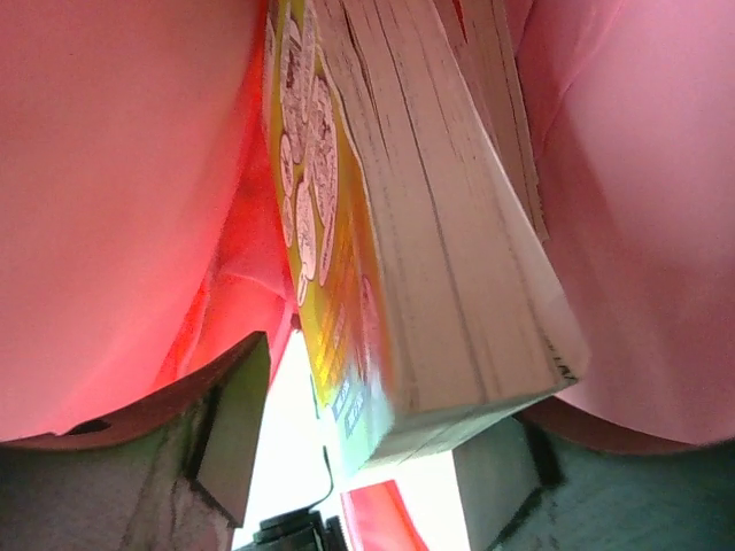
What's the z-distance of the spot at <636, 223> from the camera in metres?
0.103
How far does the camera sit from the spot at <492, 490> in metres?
0.091
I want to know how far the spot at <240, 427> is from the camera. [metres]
0.109
